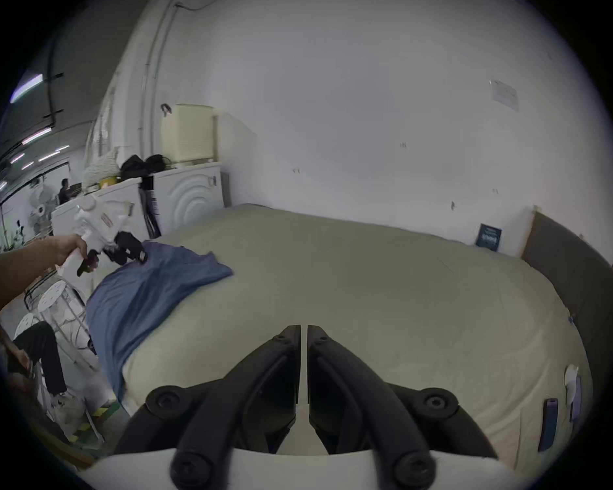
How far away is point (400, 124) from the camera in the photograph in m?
0.781

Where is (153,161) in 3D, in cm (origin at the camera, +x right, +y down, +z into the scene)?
(-109.4, -60.1, 94.5)

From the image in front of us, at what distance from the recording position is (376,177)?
37.85 inches

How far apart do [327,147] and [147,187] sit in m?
1.110

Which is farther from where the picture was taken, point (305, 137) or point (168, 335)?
point (305, 137)

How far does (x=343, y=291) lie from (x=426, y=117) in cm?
99.8

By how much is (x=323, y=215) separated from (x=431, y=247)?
0.678 meters

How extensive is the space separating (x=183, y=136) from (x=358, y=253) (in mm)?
1384

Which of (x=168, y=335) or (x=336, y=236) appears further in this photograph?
(x=336, y=236)

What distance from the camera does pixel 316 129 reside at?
0.984 metres

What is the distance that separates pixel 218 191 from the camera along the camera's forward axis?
1.292 metres

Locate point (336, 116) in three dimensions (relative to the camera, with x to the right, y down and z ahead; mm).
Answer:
(174, -747, 903)

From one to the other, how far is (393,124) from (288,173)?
71.7 cm

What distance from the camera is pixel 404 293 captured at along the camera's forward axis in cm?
45.4

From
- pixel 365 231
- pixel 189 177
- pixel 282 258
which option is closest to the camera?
pixel 282 258

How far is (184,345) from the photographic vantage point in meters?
0.294

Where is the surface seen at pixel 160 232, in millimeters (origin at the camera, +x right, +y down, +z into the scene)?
(-909, -81, 928)

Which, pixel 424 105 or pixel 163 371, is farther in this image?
pixel 424 105

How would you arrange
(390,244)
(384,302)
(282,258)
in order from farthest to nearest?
1. (390,244)
2. (282,258)
3. (384,302)

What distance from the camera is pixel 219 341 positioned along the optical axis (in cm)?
31.8

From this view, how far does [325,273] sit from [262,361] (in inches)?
19.12

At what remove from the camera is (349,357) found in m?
0.071

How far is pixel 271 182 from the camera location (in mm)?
1258
